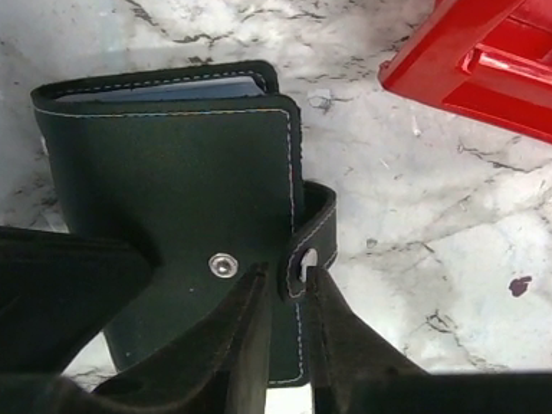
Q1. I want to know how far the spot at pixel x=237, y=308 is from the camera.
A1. 0.113 metres.

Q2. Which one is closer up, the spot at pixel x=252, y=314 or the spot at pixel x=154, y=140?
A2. The spot at pixel x=252, y=314.

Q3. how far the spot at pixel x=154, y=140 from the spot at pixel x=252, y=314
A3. 0.067 metres.

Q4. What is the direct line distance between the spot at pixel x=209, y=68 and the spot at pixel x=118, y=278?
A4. 0.067 metres.

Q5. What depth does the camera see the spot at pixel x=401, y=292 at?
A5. 0.210 metres.

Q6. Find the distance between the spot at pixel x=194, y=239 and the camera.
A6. 0.170 metres.

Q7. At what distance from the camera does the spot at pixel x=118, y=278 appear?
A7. 0.164 metres.

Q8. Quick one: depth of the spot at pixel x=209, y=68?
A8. 0.171 metres.

